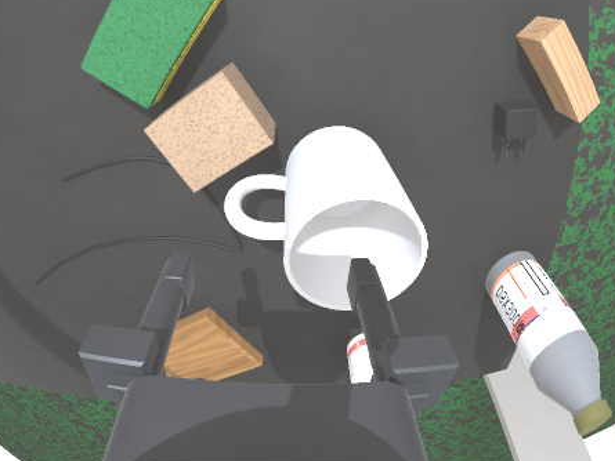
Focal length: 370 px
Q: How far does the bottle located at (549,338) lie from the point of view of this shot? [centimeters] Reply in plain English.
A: The bottle located at (549,338) sits 24.6cm from the camera.
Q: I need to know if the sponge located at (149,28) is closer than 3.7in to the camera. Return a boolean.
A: False
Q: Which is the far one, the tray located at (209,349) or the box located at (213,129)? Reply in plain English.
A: In terms of distance to the camera, between the tray located at (209,349) and the box located at (213,129) the larger belongs to the tray.
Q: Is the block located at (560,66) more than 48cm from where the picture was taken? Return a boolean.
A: False
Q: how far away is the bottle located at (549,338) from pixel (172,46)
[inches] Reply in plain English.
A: The actual distance between pixel (172,46) and the bottle located at (549,338) is close to 13.5in.
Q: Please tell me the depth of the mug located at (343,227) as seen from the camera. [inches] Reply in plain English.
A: Looking through the camera, the mug located at (343,227) is about 11.0in away.
